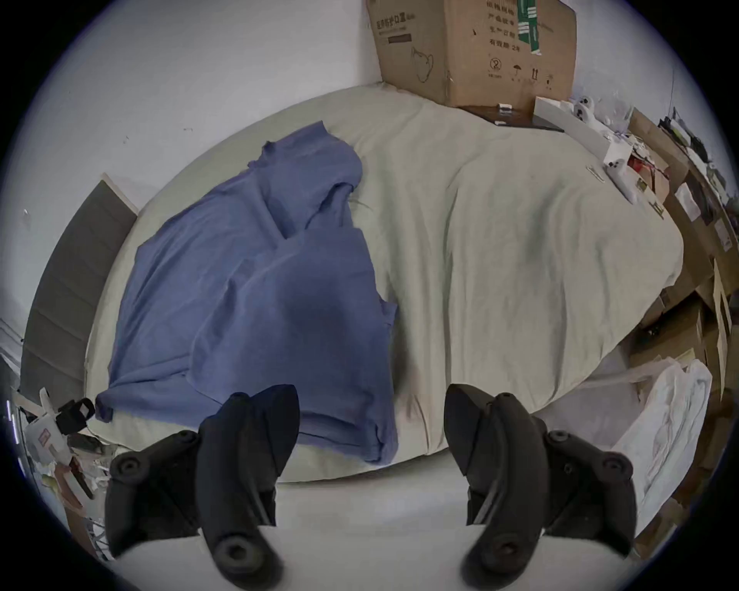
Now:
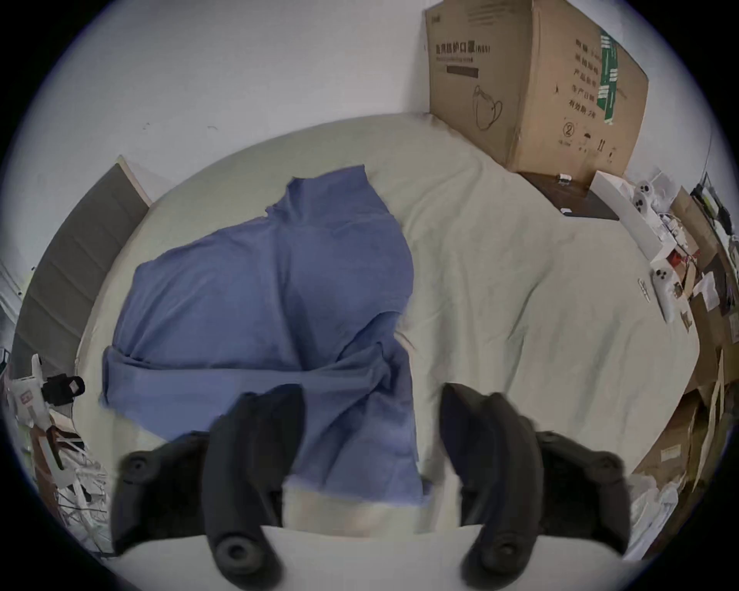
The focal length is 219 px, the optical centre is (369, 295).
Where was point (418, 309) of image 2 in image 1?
[366, 184]
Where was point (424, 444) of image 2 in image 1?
[381, 260]
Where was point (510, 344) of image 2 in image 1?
[445, 192]
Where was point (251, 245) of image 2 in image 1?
[238, 188]
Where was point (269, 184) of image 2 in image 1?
[247, 153]
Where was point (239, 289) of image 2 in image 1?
[230, 214]
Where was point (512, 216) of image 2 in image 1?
[445, 129]
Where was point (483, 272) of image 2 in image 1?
[417, 158]
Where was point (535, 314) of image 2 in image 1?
[466, 175]
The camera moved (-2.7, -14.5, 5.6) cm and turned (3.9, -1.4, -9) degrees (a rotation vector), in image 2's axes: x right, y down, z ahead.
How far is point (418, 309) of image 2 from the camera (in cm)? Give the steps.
In image 1: (366, 184)
Lens distortion: too large to triangulate
Depth by eye ≈ 22.7 cm
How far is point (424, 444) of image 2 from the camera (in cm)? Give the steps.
In image 1: (381, 260)
Lens distortion: too large to triangulate
Depth by eye ≈ 15.7 cm
